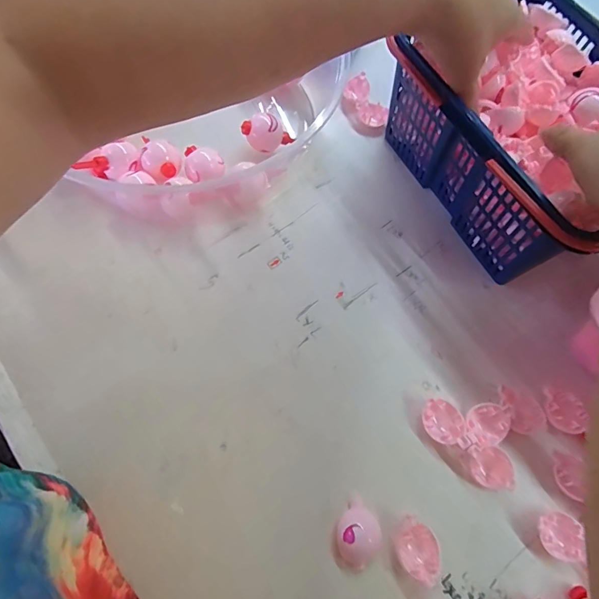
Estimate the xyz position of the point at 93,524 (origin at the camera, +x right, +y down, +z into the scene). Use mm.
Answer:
(-129, 141, 260)

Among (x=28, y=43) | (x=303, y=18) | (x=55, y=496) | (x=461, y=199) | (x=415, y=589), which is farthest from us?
(x=461, y=199)

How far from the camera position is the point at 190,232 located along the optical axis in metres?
0.366

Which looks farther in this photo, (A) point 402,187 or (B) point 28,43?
(A) point 402,187

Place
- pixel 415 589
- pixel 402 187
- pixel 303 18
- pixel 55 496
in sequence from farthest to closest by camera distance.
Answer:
1. pixel 402 187
2. pixel 415 589
3. pixel 55 496
4. pixel 303 18

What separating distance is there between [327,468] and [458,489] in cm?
9.7

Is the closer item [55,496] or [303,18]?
[303,18]

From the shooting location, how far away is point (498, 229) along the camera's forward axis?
0.316m

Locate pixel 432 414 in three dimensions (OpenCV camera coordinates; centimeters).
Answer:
(10.0, 8.6, 30.2)

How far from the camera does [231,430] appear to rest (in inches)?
12.20

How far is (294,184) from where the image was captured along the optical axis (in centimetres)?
38.8

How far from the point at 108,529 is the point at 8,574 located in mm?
86

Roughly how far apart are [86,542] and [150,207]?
0.804 ft

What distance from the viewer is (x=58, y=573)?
216mm

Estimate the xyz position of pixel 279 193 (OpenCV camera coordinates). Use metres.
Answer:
(-0.018, -0.101, 0.383)

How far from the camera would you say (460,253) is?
367 mm

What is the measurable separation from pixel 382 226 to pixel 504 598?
29.6 cm

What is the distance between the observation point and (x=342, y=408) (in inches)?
12.56

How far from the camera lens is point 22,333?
327mm

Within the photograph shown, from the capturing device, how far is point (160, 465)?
300mm

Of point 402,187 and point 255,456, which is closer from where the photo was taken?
point 255,456

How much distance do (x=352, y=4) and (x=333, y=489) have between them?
303mm

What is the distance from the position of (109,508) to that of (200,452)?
68 millimetres
